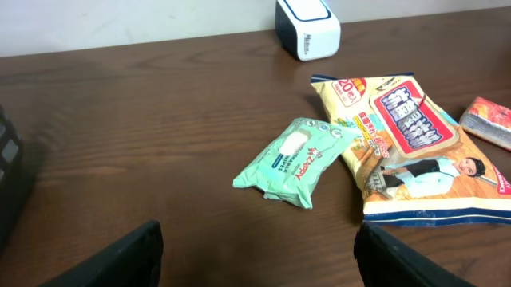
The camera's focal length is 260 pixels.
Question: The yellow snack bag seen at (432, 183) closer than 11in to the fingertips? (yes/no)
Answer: Yes

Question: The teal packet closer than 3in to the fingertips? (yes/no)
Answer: No

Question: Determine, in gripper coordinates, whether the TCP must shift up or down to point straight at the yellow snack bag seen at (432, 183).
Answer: Down

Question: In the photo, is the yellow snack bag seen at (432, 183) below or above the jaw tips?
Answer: Above

